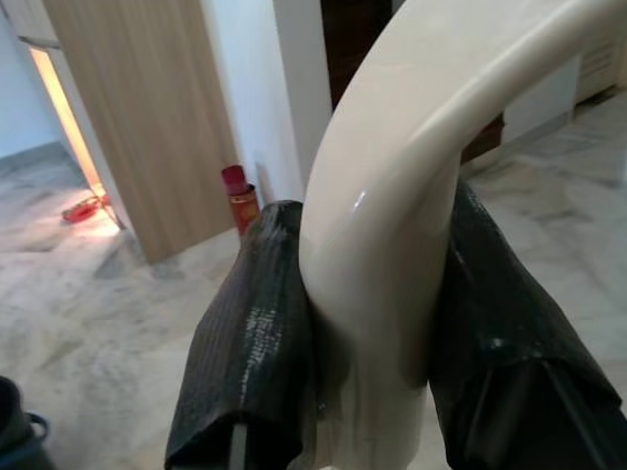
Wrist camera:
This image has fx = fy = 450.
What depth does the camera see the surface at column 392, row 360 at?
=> roughly 2.7in
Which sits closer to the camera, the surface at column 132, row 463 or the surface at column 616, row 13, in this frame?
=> the surface at column 616, row 13
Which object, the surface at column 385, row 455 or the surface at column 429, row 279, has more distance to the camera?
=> the surface at column 385, row 455
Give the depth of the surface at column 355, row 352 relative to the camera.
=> roughly 2.7in
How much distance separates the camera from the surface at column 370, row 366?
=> roughly 2.7in
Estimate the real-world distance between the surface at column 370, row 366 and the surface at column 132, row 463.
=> roughly 43.3in
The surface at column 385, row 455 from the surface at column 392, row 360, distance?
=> roughly 1.3in
